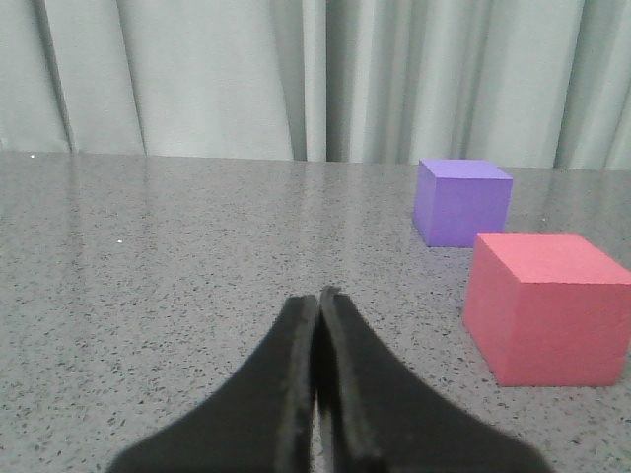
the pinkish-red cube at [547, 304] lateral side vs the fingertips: right
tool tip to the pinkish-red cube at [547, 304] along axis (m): 0.100
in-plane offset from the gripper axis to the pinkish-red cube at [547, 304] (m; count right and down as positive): 0.109, 0.047
